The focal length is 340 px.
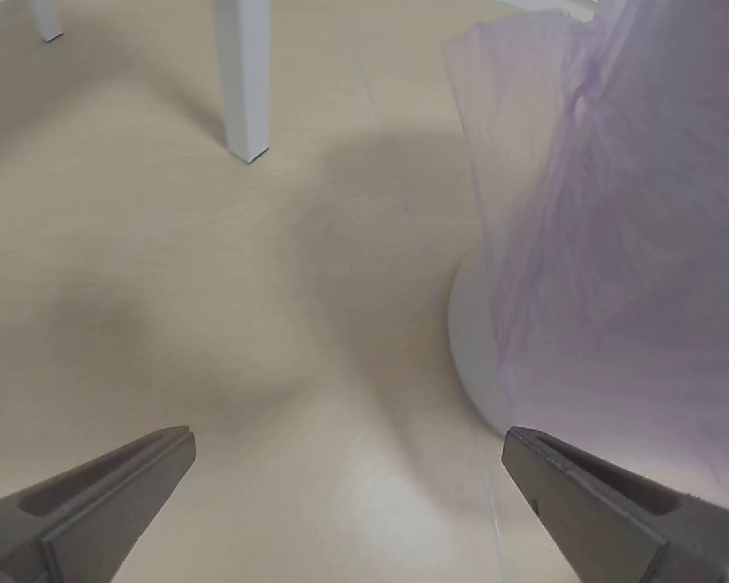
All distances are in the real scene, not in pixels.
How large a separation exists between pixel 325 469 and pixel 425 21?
57.9 centimetres

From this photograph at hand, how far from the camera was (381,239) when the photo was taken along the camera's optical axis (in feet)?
0.854

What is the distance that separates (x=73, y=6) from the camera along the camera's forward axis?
29.9 cm

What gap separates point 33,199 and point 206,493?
263mm

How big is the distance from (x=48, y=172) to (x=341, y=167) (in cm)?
25.7

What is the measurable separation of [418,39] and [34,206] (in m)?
0.488

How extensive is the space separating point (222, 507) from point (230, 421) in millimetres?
53

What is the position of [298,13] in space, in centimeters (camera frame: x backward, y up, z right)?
(-37.0, 37.1, -8.5)

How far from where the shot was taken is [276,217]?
0.246 metres

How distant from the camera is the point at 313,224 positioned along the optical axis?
25.1 cm

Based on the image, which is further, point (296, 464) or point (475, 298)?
point (475, 298)

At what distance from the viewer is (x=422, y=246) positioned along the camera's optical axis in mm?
267

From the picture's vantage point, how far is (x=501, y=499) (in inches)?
8.47

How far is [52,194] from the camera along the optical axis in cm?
20.6

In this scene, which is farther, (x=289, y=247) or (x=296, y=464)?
(x=289, y=247)

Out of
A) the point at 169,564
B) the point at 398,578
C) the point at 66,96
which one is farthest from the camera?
the point at 66,96

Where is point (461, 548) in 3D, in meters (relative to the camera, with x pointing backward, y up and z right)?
(-0.198, -0.173, 0.066)

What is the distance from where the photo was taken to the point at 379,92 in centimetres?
33.2

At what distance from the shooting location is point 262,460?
0.625ft

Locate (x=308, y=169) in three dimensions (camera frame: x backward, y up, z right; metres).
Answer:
(-0.269, 0.100, -0.046)

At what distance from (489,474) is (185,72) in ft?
1.467

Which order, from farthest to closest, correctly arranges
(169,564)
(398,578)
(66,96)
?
(66,96) > (398,578) > (169,564)

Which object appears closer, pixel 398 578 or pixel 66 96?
pixel 398 578
